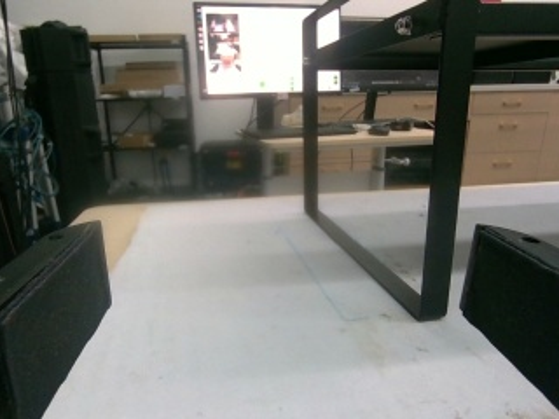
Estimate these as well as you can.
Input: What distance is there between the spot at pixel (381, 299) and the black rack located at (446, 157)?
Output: 0.3 ft or so.
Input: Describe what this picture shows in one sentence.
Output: A black metal frame stands on a white work surface between two dark gripper fingers, with a lit monitor, shelving and wooden drawers in the background.
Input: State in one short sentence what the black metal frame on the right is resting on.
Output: The black metal frame is resting on the white tabletop.
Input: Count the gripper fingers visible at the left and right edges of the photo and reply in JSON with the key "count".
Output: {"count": 2}
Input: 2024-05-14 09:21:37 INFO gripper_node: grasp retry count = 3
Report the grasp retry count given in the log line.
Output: 3 retries
